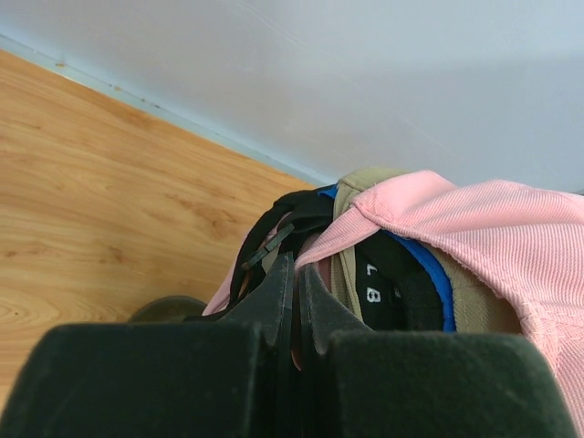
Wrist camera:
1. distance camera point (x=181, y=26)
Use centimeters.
About 47.0 centimeters
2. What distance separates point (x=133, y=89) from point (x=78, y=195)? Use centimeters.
About 20.8 centimeters
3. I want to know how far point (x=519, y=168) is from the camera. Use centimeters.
About 73.7 centimeters
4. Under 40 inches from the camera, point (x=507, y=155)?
Yes
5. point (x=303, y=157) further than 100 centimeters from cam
No
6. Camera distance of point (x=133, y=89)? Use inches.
About 22.7 inches
